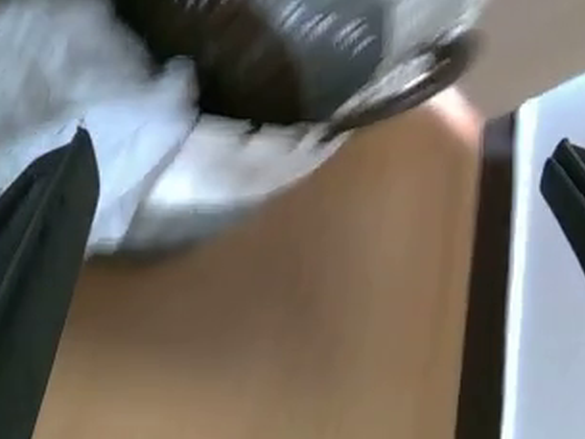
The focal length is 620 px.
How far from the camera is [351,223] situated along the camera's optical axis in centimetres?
93.8

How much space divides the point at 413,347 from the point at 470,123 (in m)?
0.41

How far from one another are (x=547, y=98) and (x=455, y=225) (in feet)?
0.83

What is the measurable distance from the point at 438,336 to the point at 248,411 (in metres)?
0.34

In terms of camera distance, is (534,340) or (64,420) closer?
(64,420)

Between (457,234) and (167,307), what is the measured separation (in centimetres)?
49.7

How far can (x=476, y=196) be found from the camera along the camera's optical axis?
106.5 cm

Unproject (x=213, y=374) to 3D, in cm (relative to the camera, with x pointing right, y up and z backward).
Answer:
(-9.9, -19.7, -80.0)

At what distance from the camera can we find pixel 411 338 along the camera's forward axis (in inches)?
37.55

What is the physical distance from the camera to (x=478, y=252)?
1.04 meters

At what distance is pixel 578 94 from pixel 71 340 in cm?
80.4

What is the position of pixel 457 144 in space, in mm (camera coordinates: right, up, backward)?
(281, 127, -1057)

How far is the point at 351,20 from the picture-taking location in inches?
28.02

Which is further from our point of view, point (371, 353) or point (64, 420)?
point (371, 353)

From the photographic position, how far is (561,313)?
35.25 inches

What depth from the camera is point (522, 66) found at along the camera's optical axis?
3.263 feet

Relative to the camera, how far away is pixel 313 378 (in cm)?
86.5

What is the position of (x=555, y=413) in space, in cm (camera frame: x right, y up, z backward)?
(35.6, -26.2, -85.7)

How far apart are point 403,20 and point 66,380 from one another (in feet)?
1.81

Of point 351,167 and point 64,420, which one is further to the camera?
point 351,167

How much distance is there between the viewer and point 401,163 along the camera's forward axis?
3.254 feet
